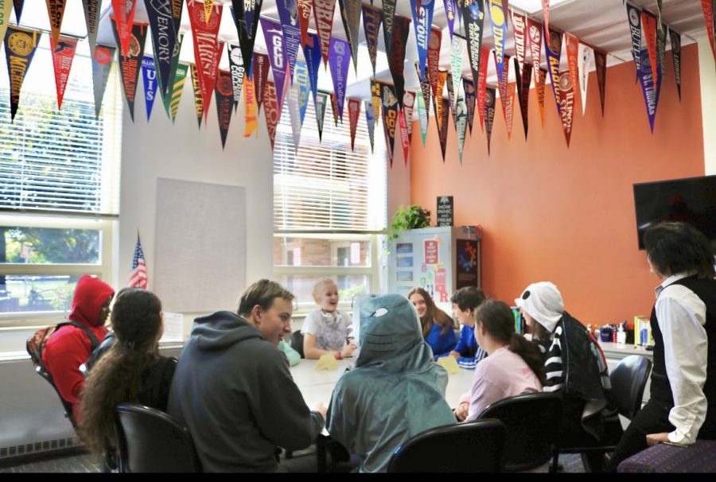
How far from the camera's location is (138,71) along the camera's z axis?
3666 millimetres

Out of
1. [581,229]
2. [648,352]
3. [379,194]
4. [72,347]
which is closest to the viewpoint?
[72,347]

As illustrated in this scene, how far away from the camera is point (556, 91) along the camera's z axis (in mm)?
4742

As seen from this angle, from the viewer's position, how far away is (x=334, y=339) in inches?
169

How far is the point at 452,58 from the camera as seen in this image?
4262mm

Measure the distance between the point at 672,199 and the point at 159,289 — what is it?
4.26 m

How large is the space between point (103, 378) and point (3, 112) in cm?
339

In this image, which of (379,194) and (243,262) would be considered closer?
(243,262)

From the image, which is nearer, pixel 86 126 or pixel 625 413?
pixel 625 413

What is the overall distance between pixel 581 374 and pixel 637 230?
275 centimetres

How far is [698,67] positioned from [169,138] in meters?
4.42

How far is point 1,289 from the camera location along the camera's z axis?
440cm

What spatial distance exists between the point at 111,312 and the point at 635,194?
423 centimetres

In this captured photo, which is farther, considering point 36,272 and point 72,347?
point 36,272

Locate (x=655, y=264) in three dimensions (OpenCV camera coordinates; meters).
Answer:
(1.09, 0.09, 2.10)

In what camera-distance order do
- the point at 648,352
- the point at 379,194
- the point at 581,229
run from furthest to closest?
1. the point at 379,194
2. the point at 581,229
3. the point at 648,352

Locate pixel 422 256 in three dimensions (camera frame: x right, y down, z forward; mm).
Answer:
(674, 161, 5988)

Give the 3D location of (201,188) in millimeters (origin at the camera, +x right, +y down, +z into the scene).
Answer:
(-1412, -478, 5203)

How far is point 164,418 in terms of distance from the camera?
5.39 ft

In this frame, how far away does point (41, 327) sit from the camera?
4.50m

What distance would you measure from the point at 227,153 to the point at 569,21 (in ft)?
10.2

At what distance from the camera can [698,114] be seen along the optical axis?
4.54 metres

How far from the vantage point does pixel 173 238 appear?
5.01 m
